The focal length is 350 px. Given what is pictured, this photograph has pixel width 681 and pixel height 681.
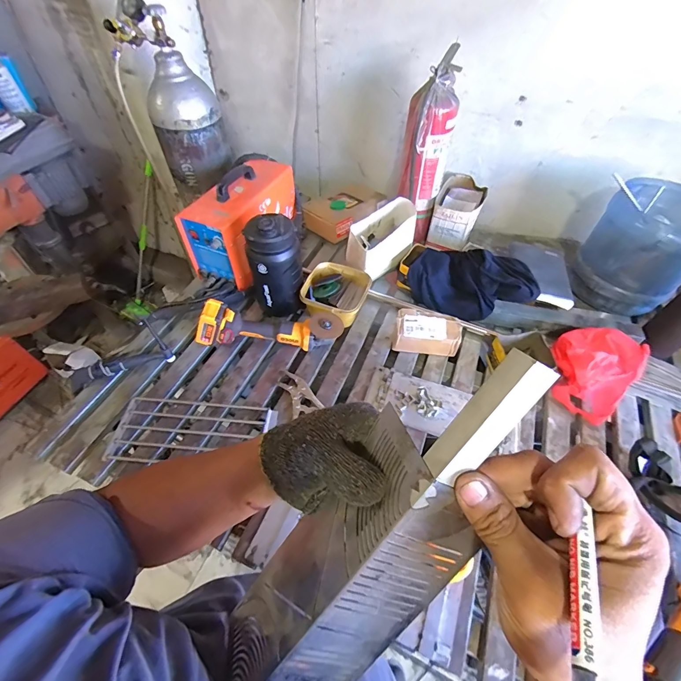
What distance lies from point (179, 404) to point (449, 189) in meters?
1.057

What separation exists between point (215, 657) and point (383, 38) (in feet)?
4.422

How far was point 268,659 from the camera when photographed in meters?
0.264

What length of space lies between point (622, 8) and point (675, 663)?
130.3 centimetres

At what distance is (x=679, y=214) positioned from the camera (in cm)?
94.1

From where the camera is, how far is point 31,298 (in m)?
1.288

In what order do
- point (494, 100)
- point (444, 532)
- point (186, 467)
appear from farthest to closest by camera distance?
point (494, 100)
point (186, 467)
point (444, 532)

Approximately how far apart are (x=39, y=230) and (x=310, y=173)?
1.065 meters

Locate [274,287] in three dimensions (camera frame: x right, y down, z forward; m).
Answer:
(-0.174, -0.138, 0.926)

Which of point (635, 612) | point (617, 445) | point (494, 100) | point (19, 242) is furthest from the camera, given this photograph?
point (19, 242)

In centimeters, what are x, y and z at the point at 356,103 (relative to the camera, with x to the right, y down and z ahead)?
(5.1, -77.8, 116.0)

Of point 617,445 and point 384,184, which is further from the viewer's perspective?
point 384,184

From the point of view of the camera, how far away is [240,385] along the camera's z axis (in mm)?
885

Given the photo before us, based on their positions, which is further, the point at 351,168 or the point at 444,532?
the point at 351,168

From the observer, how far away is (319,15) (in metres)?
1.006

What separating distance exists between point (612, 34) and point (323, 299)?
37.71 inches

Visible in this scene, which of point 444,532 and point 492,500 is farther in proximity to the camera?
point 444,532

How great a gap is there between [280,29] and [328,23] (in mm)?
182

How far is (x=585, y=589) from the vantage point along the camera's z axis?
6.63 inches

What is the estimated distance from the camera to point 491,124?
3.532 ft

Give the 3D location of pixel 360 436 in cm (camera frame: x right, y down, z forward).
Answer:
(1.7, 7.9, 29.0)

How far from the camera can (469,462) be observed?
0.685 ft

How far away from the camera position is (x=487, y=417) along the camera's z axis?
0.645 feet
